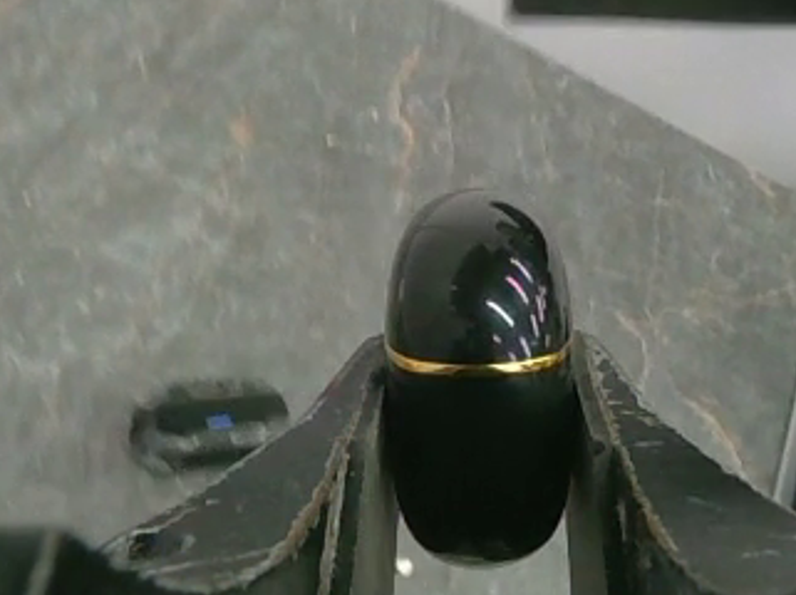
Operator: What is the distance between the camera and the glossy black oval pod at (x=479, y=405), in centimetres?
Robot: 11.3 centimetres
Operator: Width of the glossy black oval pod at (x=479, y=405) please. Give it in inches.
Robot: 0.9 inches
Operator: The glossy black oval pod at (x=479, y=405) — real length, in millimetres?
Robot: 47 millimetres
